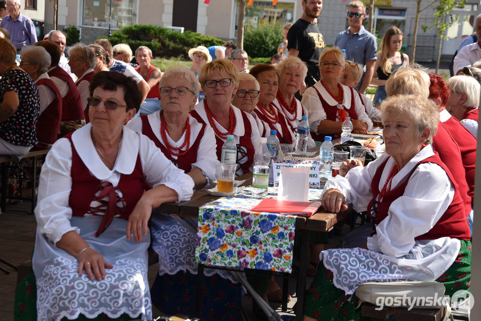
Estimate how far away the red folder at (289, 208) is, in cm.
280.3
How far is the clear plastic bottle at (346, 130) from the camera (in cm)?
555.5
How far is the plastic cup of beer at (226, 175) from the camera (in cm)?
304.3
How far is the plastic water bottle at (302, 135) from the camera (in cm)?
466.4
